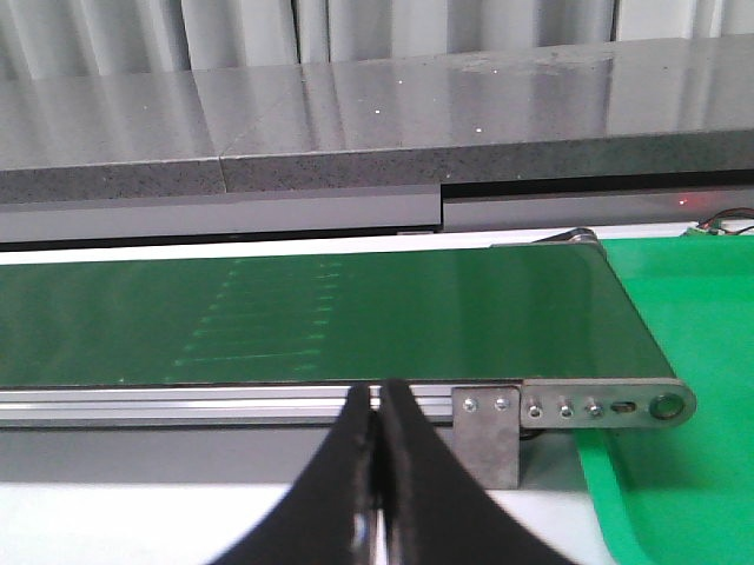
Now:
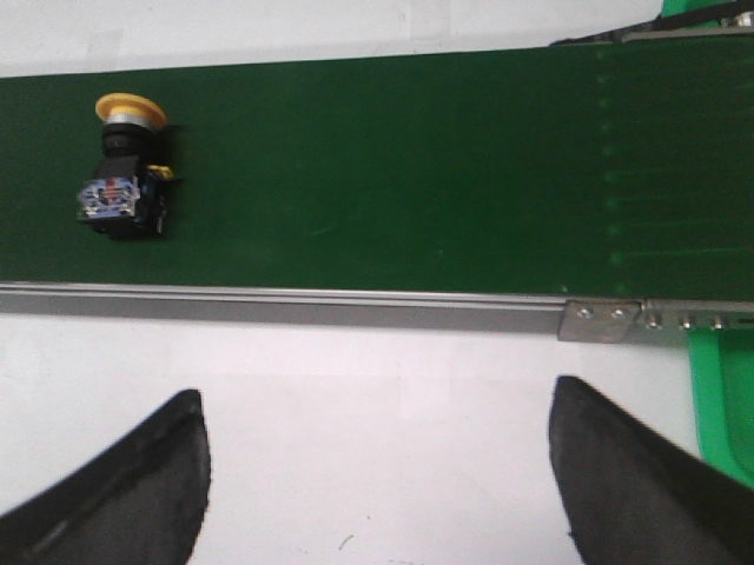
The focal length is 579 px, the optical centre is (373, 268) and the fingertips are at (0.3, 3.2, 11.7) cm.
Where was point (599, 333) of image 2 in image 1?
[494, 457]
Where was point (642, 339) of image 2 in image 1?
[541, 484]
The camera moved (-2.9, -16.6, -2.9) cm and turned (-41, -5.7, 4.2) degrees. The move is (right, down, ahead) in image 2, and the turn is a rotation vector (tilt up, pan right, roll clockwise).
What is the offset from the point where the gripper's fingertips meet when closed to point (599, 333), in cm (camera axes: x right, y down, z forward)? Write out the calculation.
Match in image 1: (494, 457)
Lens distortion: small
With the camera's turn undone = (494, 457) rotated by (41, 5.7, -4.2) degrees = (562, 9)
Shift in y = 9 - 333 = -324 px
Pixels from centre = 9 - 268 = -259 px
Depth = (focal length × move down - pixels from centre × move ahead) / shift = (579 × (-16.6) - (-259) × (-2.9)) / (-324) = (-9611.4 - 751.1) / (-324) = -10362.5 / (-324) = 32.0 cm
Right of the camera = (x - centre x) × depth / focal length = (599 - 373) × 32.0 / 579 = 12.5 cm
Down from the camera = (y - centre y) × depth / focal length = (333 - 268) × 32.0 / 579 = 3.6 cm
From the fingertips = (right, down, depth) - fingertips = (12.5, 3.6, 32.0) - (0.3, 3.2, 11.7) = (12.2, 0.4, 20.3) cm
Would closing now pinch that exact spot? no
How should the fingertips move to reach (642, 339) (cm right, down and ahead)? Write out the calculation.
Match in image 1: (541, 484)
Lens distortion: small
With the camera's turn undone = (541, 484) rotated by (41, 5.7, -4.2) degrees = (609, 35)
Shift in y = 35 - 339 = -304 px
Pixels from centre = 35 - 268 = -233 px
Depth = (focal length × move down - pixels from centre × move ahead) / shift = (579 × (-16.6) - (-233) × (-2.9)) / (-304) = (-9611.4 - 675.7) / (-304) = -10287.1 / (-304) = 33.8 cm
Right of the camera ≈ 15.6 cm
Down from the camera ≈ 4.1 cm
From the fingertips = (right, down, depth) - fingertips = (15.6, 4.1, 33.8) - (0.3, 3.2, 11.7) = (15.3, 0.9, 22.1) cm
Would closing now pinch that exact spot? no
